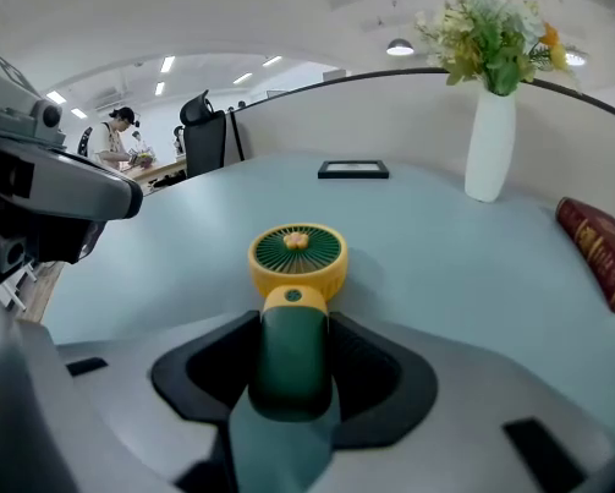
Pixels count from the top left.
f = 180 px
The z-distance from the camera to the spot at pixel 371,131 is 473 millimetres.
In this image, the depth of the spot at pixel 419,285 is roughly 146 millimetres.
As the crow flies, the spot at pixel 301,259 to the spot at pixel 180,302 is 126 millimetres.
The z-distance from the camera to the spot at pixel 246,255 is 200 millimetres.
